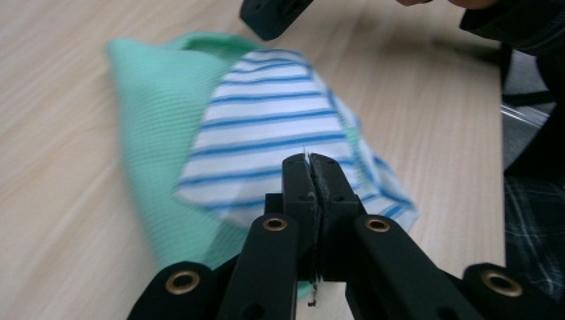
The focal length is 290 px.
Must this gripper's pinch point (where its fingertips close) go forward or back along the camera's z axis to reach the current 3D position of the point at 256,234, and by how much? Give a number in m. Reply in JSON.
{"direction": "back", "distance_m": 0.048}

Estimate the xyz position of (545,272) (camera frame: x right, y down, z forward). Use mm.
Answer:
(212, 91, 232)

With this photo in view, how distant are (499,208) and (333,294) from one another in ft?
0.416

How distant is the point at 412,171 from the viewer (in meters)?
0.189

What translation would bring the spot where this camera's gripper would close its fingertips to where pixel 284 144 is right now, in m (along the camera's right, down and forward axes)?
(-0.009, -0.016, 0.048)

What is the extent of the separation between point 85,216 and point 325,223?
0.132 m

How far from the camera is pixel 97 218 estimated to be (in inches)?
5.74

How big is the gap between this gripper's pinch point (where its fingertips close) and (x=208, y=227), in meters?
0.054

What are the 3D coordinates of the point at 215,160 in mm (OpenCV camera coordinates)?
(-36, 0, 153)

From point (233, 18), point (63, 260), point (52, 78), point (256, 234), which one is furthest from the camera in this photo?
point (233, 18)

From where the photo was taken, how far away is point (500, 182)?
0.195m

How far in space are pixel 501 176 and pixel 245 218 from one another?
18.1cm

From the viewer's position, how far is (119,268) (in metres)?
0.136

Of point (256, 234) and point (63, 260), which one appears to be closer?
point (256, 234)

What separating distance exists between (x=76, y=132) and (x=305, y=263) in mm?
161

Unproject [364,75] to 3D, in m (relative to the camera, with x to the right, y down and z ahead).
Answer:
(0.064, -0.067, 0.227)

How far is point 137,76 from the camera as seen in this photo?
167 mm

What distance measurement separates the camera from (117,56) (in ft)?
0.566

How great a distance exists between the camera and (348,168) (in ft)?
0.490

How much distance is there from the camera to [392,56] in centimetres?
24.3

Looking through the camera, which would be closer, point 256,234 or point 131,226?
point 256,234

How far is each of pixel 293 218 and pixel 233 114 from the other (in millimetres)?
104

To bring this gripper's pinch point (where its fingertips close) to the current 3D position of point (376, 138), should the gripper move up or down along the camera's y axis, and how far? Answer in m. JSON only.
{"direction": "up", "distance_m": 0.023}

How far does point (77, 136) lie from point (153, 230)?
0.077 meters

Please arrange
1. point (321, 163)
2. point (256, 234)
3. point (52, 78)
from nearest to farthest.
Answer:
point (256, 234)
point (321, 163)
point (52, 78)

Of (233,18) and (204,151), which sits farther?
(233,18)

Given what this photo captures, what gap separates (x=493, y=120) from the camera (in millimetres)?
224
